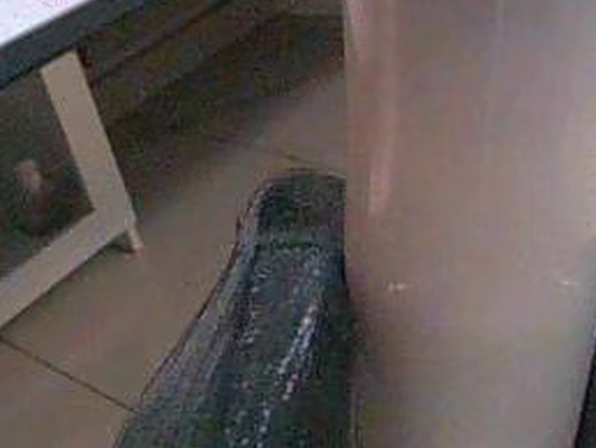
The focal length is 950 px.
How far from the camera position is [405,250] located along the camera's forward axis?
0.067 meters

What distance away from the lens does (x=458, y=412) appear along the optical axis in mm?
73

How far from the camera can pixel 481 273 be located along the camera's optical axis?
0.213 feet

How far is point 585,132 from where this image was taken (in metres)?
0.060

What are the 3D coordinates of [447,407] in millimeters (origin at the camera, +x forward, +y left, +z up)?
(72, -11, -14)

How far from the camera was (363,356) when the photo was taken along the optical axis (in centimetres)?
7.5

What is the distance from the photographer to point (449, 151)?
0.061m

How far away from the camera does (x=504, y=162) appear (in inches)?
2.36

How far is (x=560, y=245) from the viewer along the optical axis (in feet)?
0.212

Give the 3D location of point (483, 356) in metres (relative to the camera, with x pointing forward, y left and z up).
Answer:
(0.069, -0.014, -0.010)

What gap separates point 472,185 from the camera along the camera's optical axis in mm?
61

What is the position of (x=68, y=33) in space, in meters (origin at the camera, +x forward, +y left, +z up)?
(0.453, 0.110, 0.092)
